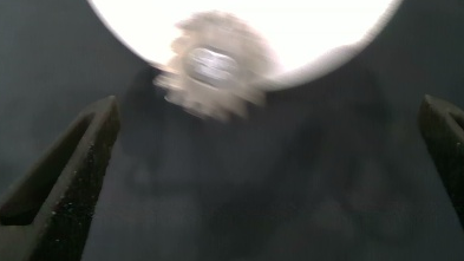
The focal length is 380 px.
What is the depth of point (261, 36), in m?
0.168
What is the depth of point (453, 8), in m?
0.164
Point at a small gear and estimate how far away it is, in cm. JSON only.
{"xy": [216, 66], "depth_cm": 17.2}
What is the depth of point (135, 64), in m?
0.180
